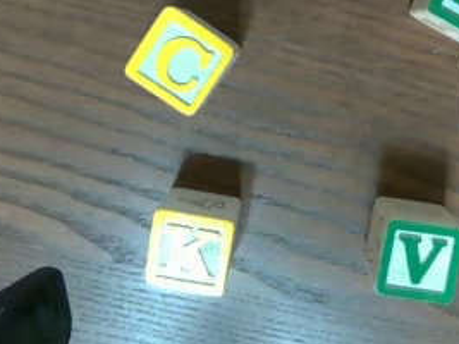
Prompt: Edge to edge, how wide is the yellow-faced cube at pixel x=184, y=54? [inches]
Response: 1

Prompt: Need depth of the yellow-faced cube at pixel x=184, y=54 from the camera. [inches]
Response: 8

